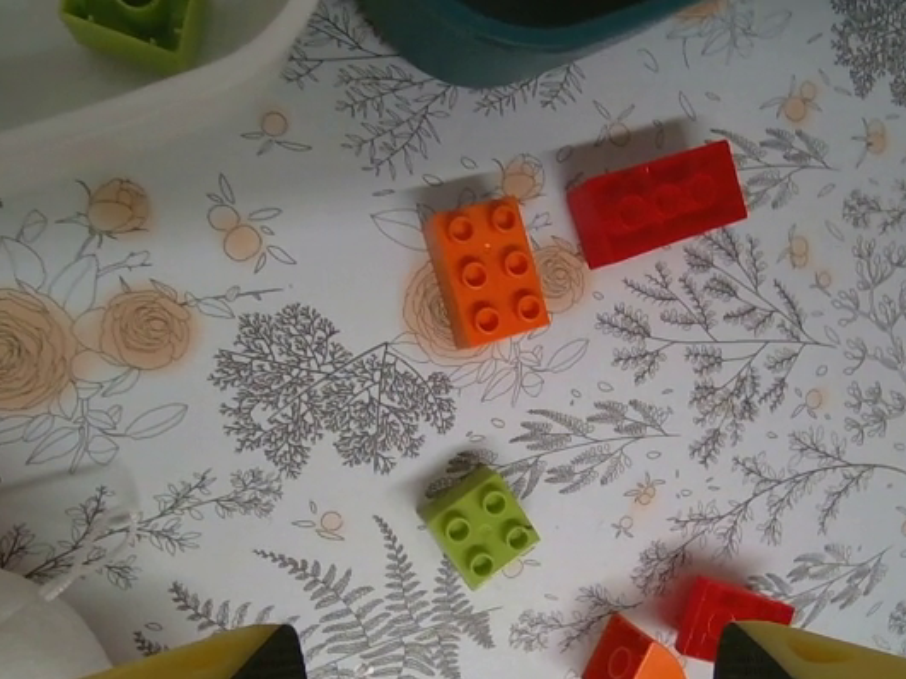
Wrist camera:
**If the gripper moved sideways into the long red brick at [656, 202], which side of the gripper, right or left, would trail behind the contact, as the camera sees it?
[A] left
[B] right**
A

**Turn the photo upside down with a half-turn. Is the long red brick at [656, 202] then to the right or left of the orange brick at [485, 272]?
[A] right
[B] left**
B

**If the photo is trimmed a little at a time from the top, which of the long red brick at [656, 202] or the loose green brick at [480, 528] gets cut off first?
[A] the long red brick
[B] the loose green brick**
A

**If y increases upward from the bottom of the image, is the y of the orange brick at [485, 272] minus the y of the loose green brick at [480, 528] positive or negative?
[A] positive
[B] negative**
A

